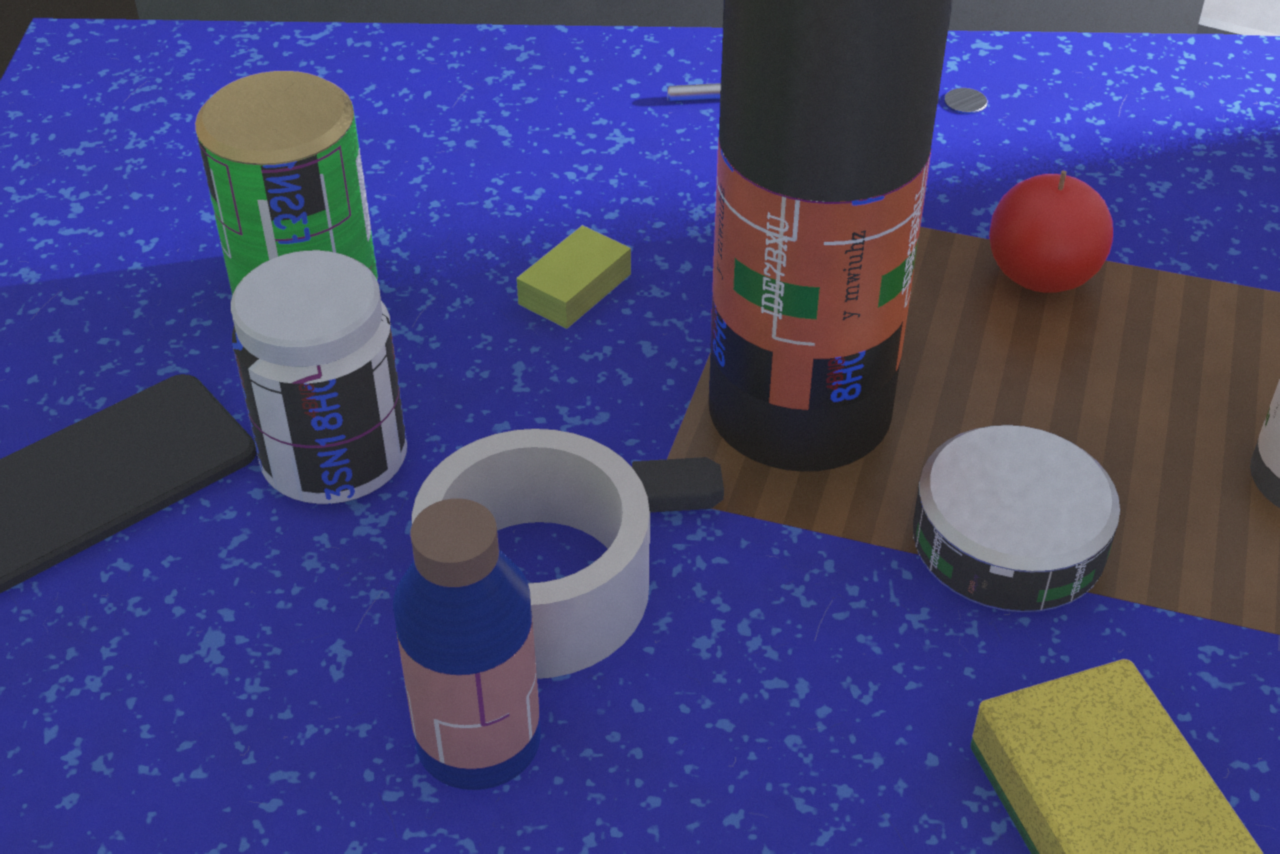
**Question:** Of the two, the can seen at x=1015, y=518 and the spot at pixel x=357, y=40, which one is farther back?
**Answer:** the spot at pixel x=357, y=40

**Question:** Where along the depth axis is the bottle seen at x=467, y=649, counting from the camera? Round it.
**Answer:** approximately 60 cm

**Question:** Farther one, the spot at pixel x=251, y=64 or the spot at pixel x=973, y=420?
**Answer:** the spot at pixel x=251, y=64

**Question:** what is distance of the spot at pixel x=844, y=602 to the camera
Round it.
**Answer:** approximately 73 cm

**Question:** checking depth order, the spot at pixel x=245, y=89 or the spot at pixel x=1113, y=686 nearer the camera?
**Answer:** the spot at pixel x=1113, y=686

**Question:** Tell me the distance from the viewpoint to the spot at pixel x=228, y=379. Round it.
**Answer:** approximately 83 cm

